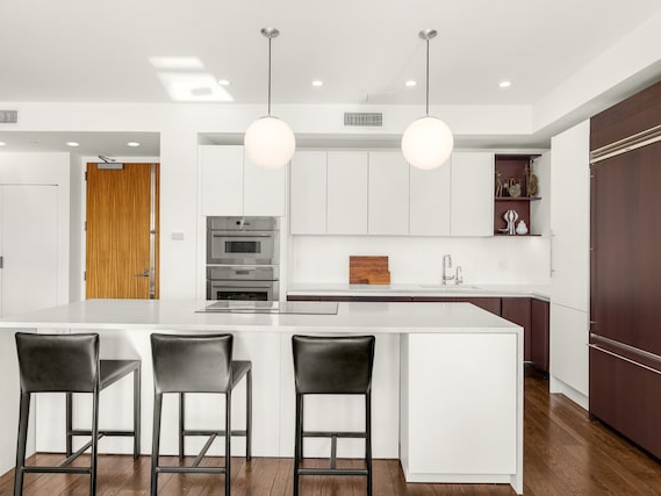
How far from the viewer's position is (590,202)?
11.2 ft

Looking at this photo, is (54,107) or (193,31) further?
(54,107)

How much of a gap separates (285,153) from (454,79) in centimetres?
185

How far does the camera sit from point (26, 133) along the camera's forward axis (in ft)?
15.1

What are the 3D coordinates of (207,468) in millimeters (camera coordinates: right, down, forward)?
(-596, 1069, 2219)

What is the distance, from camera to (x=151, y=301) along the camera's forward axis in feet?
10.9

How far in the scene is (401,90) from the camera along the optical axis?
4.03 metres

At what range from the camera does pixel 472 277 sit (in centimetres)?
529

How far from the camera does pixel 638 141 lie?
2.83 metres

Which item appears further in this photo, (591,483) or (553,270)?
(553,270)

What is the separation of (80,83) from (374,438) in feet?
12.3

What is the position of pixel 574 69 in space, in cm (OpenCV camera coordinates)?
(193, -141, 357)

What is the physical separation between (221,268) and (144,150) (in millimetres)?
1858

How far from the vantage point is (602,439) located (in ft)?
10.1

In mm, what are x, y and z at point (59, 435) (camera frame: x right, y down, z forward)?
(-1699, 1175, 2897)

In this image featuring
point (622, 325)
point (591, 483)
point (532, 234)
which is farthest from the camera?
point (532, 234)

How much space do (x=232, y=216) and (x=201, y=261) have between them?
0.55m

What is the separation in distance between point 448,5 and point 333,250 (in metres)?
3.07

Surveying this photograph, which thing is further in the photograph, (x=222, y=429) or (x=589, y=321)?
(x=589, y=321)

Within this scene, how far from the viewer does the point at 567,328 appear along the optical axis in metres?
3.85

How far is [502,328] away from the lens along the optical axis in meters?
2.38

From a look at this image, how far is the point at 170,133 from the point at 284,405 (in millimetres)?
3030

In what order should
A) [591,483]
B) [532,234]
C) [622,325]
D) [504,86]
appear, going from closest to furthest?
[591,483], [622,325], [504,86], [532,234]
